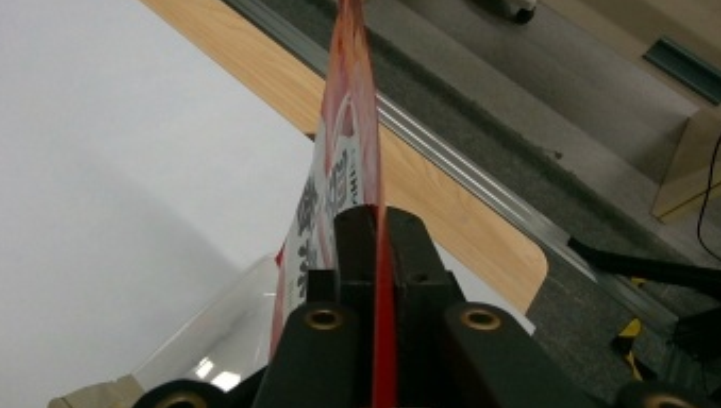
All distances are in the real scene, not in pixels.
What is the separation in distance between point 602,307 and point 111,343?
1242 millimetres

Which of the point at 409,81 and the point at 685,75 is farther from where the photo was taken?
the point at 409,81

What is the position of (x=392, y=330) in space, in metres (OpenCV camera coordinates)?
(0.005, 0.022, 0.079)

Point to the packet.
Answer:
(347, 151)

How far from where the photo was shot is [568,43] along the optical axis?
5.760 ft

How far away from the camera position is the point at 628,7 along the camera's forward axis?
3.715 ft

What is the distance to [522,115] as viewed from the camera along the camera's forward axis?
1482 millimetres

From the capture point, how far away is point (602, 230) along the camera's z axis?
1330mm

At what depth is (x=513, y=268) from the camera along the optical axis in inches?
17.58

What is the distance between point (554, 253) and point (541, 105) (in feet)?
1.759

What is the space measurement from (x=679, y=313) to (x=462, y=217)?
110.6 centimetres

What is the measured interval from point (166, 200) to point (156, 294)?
0.259ft

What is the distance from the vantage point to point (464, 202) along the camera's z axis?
47.1 cm

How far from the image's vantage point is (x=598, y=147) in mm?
1506

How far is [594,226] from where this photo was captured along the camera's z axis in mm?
1330

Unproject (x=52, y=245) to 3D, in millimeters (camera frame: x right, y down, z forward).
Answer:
(-224, 30, 319)

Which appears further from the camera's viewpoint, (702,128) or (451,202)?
(702,128)

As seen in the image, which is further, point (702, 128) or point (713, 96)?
point (702, 128)
